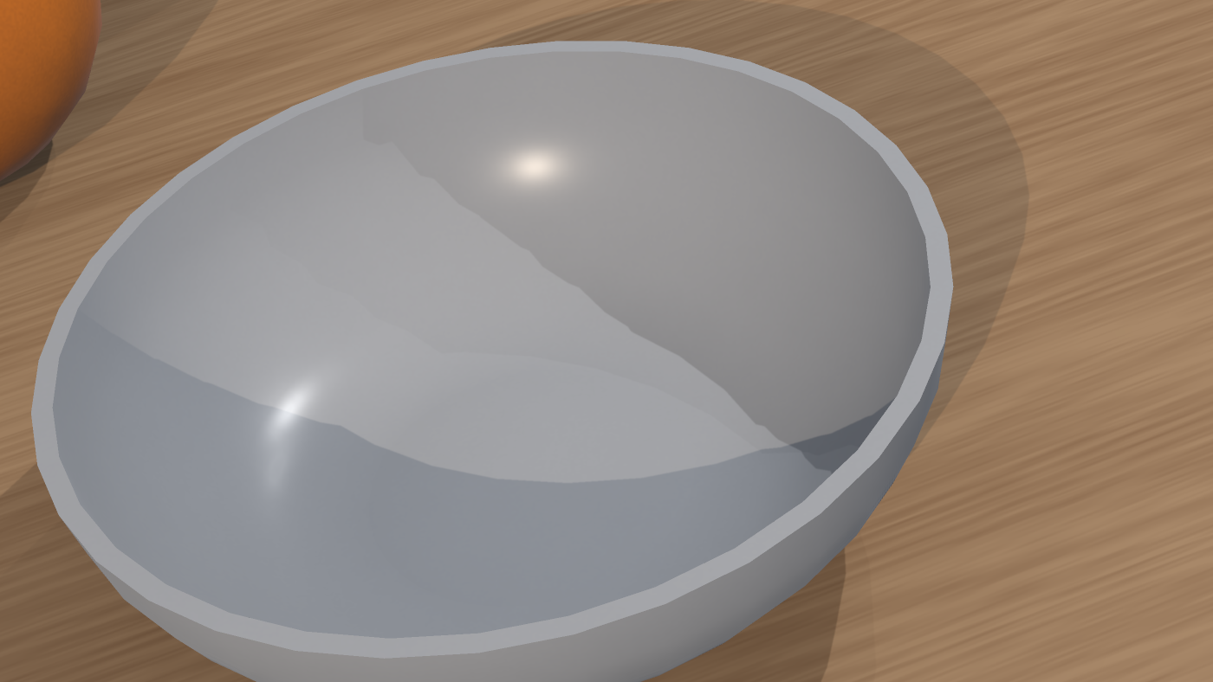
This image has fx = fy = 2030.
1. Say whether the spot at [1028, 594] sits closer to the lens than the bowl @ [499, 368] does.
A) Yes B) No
A)
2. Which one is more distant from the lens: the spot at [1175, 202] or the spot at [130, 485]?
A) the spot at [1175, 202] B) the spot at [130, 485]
A)
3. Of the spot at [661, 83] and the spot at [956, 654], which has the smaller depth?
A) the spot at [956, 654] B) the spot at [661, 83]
A)
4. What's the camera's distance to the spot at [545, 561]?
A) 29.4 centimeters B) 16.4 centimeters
A)
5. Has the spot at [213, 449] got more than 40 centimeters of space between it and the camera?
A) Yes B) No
B)
